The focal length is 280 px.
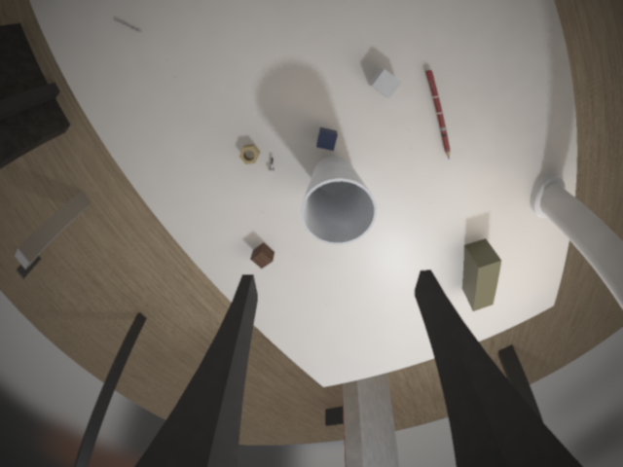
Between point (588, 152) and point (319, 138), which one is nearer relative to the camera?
point (319, 138)

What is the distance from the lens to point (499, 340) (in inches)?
76.00

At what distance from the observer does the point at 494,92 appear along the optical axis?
0.32m

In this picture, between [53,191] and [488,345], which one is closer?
[53,191]

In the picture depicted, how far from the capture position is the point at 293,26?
0.937 ft

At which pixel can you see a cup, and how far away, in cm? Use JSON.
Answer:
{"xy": [337, 203], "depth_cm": 39.8}

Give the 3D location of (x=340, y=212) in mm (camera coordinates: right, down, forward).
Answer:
(40, -29, 382)

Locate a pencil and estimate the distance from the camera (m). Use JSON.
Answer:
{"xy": [438, 111], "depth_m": 0.334}

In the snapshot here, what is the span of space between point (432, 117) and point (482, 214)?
0.688ft

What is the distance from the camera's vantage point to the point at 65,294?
68.81 inches

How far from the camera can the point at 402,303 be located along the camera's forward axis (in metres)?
0.57

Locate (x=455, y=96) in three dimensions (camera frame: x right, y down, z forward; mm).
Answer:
(206, -196, 327)

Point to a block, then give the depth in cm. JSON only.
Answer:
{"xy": [262, 255], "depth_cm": 46.1}

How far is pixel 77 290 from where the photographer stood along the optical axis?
66.65 inches

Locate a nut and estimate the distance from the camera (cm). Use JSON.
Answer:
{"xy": [246, 158], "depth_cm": 38.7}

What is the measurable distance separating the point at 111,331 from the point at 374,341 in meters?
2.50

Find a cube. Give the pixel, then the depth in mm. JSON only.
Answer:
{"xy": [326, 138], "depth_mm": 352}

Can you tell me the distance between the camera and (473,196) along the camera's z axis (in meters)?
0.42

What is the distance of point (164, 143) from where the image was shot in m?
0.38

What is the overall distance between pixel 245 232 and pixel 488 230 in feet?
1.48

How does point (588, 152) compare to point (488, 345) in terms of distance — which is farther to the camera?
point (488, 345)

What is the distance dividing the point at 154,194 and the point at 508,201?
0.64m
